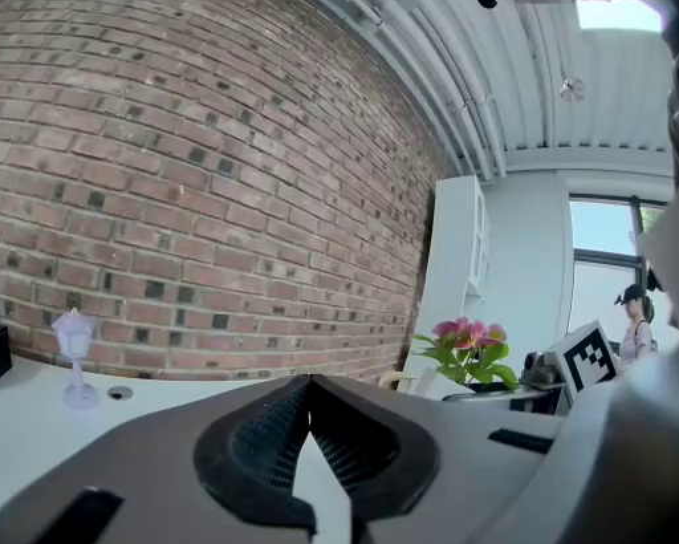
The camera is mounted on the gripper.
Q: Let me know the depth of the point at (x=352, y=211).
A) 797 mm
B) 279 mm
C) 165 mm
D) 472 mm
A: A
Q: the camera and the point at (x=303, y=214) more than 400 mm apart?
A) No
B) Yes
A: B
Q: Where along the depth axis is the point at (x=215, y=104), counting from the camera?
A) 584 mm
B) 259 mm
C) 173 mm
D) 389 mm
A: D
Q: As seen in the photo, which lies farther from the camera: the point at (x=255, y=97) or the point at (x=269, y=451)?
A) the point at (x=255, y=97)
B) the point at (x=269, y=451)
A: A
